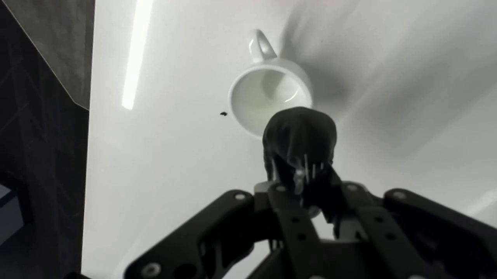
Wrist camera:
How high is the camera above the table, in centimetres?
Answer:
The camera is at 22.1 cm.
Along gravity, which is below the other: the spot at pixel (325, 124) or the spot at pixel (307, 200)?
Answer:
It's the spot at pixel (325, 124).
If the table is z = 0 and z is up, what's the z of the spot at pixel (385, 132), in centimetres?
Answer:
Its height is 0.0 cm.
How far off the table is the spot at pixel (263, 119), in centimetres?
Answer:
It's 2.9 cm up.
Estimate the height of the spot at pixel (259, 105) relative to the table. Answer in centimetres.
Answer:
It's 2.0 cm up.
